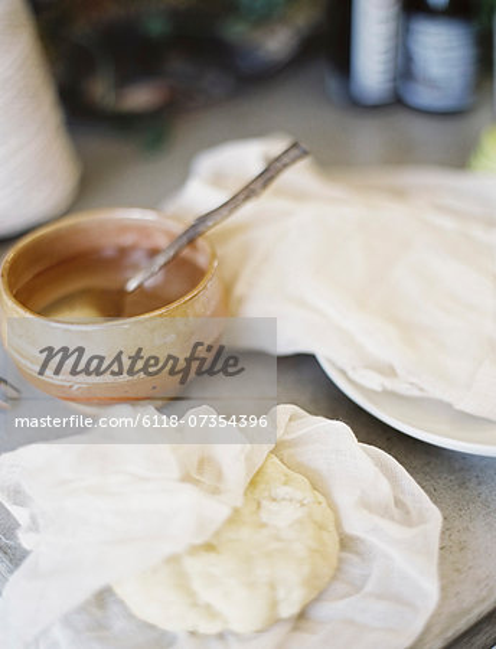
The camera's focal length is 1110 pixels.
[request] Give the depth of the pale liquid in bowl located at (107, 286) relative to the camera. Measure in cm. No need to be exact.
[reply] 69 cm
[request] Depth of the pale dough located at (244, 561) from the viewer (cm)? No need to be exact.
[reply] 54 cm
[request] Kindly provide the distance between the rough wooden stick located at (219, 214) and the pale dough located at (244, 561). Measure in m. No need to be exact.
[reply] 0.22 m
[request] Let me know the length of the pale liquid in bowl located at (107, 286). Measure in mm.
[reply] 116 mm
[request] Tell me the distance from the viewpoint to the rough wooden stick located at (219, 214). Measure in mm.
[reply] 665 mm
